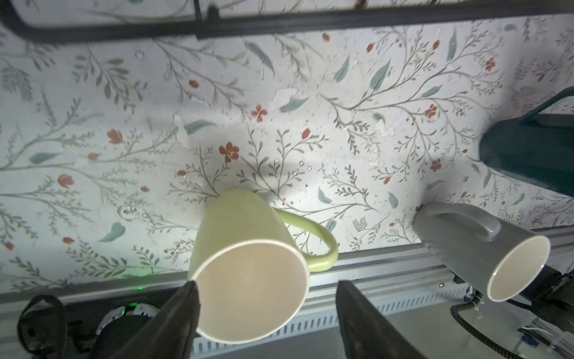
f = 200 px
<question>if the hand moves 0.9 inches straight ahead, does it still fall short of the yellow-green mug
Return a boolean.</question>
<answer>true</answer>
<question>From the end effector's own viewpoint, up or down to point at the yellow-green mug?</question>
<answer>down</answer>
